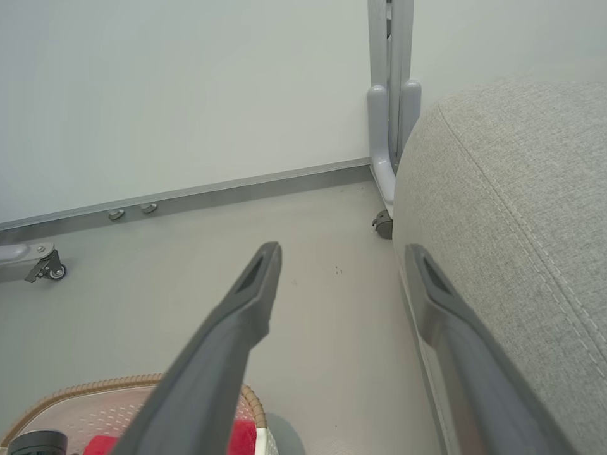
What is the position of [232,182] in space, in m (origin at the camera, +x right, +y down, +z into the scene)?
(-0.153, -0.100, 0.701)

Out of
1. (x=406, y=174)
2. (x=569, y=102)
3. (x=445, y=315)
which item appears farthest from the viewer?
(x=406, y=174)

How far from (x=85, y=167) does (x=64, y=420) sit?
0.486m

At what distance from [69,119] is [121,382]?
494 mm

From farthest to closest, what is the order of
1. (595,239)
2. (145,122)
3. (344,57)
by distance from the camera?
(145,122)
(344,57)
(595,239)

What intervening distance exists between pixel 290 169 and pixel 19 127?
0.504m

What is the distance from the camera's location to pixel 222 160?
66.1 centimetres

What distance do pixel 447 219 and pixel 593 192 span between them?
0.093 metres

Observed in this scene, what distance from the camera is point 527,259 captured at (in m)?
0.166

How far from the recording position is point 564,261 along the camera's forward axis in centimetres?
15.1

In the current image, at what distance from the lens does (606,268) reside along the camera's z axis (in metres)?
0.137

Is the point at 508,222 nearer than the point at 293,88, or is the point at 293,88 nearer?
the point at 508,222

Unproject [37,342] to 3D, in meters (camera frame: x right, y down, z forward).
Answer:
(-0.475, 0.207, 0.578)

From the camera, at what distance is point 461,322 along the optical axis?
75mm

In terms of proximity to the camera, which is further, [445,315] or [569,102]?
[569,102]

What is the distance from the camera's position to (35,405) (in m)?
0.331

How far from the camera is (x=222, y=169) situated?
67.7 cm

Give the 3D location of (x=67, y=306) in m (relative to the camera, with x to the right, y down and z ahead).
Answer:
(-0.452, 0.153, 0.625)

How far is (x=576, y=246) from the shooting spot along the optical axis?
0.151 meters

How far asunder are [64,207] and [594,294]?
0.891 m

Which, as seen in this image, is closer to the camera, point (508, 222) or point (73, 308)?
point (508, 222)

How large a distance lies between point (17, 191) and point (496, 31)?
990mm

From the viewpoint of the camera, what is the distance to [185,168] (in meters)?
0.670
